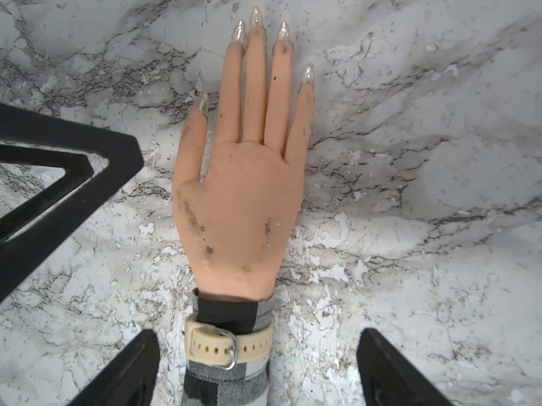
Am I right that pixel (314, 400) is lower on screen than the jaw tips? Yes.
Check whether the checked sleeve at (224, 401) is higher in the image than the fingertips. No.
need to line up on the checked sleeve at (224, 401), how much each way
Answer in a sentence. The sideways and vertical offset from the gripper's axis to the checked sleeve at (224, 401) is 1.6 cm left and 7.4 cm down.
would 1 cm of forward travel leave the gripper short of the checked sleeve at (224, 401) Yes
